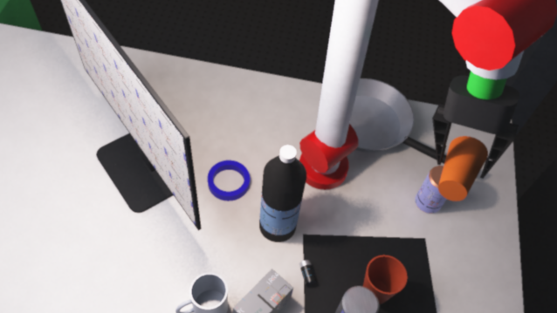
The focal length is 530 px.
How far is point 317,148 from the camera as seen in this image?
3.974 feet

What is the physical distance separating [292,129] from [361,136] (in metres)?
0.184

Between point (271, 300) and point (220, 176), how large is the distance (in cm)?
36.6

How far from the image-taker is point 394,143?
1.399m

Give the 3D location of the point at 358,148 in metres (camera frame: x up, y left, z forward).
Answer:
(0.020, -0.204, 1.365)

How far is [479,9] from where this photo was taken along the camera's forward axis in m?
0.706

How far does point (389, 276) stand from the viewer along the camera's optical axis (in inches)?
45.90

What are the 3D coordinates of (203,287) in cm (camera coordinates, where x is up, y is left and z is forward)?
(-28.0, 16.0, 113.6)

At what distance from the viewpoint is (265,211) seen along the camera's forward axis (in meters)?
1.141

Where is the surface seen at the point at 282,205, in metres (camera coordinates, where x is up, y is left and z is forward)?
(-0.100, -0.008, 1.087)

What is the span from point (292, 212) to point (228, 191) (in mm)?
216

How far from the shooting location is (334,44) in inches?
38.68

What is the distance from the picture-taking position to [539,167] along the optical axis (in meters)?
2.509

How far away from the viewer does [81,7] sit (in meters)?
1.018

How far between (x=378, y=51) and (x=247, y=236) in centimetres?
189.0

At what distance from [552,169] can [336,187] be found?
29.38 inches

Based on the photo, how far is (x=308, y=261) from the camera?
3.903 ft
